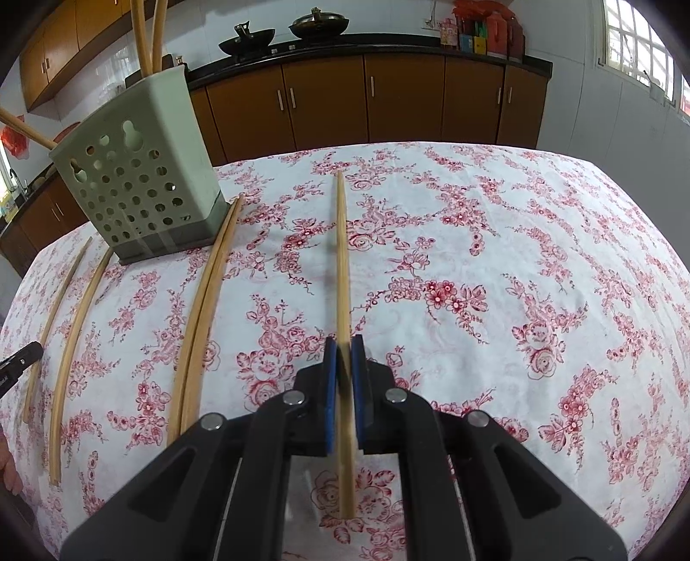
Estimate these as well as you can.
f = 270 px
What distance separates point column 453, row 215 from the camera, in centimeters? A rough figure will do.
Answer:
Point column 453, row 215 sits about 20 cm away.
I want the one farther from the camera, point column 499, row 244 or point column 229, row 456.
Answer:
I'd go with point column 499, row 244.
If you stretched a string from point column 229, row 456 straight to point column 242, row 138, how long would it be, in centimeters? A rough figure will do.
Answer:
Roughly 140 cm.
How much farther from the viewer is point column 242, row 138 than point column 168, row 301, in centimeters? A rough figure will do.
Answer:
It's 96 cm deeper.
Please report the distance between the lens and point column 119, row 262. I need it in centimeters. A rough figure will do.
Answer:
Depth: 20 cm.
